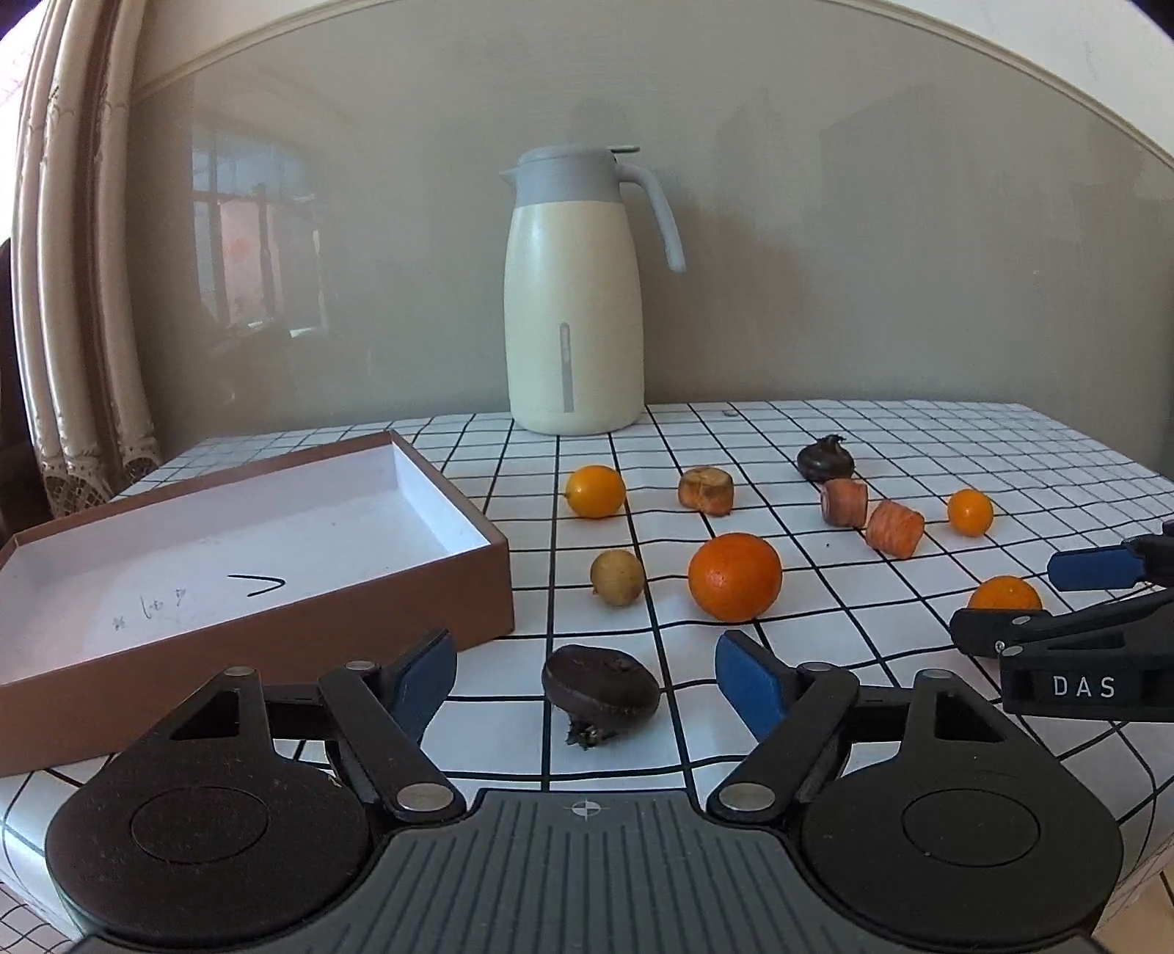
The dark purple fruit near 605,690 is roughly 3.3 centimeters across.
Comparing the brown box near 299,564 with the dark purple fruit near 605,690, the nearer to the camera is the dark purple fruit.
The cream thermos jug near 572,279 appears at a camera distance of 45.5 centimeters.
